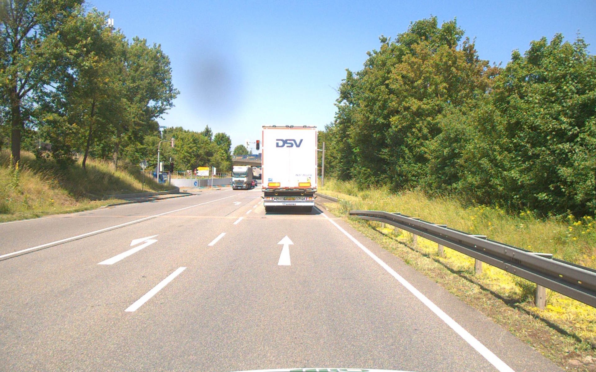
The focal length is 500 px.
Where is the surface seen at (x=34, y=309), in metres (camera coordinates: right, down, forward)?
(-3.11, 1.41, 5.82)

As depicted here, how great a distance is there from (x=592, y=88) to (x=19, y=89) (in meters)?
31.2

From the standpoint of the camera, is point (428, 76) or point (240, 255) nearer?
point (240, 255)

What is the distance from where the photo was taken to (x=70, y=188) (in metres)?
31.7

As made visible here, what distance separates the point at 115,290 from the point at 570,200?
10.6 meters

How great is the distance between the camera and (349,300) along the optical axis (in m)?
6.46

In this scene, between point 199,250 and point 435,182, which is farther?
point 435,182

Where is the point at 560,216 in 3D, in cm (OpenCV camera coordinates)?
(566, 71, 1102)

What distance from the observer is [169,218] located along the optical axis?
19.7 metres

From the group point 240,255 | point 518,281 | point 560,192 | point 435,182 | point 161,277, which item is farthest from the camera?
point 435,182

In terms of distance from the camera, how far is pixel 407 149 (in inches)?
1143

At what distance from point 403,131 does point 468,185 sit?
1252cm

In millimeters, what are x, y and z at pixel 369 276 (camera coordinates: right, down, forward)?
(1081, 1443, 8090)

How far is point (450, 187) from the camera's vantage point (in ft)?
66.8

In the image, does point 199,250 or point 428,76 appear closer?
point 199,250

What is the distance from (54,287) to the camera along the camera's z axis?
22.9 ft

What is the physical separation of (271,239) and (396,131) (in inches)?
736

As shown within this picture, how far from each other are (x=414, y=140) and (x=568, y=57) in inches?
587

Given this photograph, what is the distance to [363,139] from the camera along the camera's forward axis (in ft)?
134

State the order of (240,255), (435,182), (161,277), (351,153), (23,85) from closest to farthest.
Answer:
(161,277)
(240,255)
(435,182)
(23,85)
(351,153)

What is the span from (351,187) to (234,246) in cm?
3060

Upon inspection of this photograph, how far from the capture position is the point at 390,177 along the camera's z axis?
35.2 metres

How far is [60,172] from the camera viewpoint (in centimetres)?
3497
